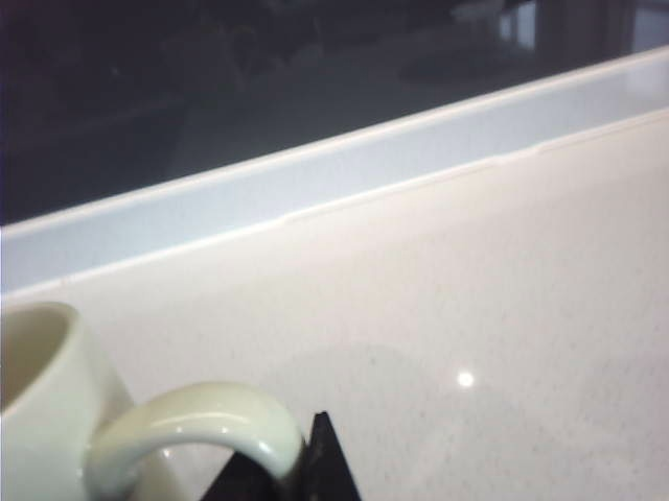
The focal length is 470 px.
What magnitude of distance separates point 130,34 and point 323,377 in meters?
0.284

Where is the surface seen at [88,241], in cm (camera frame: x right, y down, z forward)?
(-20.7, -0.6, 39.1)

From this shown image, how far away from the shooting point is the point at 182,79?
36.8 cm

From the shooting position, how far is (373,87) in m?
0.394

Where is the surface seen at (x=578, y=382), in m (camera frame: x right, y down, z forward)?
(0.106, 0.059, 0.213)

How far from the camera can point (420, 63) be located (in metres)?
0.391

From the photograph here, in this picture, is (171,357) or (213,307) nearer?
(171,357)

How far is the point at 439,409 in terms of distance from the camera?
21.7 cm

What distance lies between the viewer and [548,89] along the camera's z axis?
39.8 centimetres

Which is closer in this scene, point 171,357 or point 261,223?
point 171,357

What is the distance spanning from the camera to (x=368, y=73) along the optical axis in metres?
0.388

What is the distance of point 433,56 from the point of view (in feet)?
1.281

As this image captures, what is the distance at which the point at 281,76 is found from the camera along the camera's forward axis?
379 mm

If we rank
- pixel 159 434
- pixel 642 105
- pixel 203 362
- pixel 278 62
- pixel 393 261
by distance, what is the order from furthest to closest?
pixel 642 105 > pixel 278 62 > pixel 393 261 > pixel 203 362 > pixel 159 434

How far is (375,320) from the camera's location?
280 millimetres

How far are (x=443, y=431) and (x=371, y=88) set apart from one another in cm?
28.4

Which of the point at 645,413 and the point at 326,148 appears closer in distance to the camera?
the point at 645,413

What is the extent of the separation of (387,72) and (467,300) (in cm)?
21.1

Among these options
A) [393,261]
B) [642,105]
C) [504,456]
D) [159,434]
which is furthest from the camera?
[642,105]

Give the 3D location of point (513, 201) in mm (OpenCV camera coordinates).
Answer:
(131, -36, 361)

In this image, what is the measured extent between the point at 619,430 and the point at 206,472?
0.567 ft

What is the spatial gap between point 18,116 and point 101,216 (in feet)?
0.308
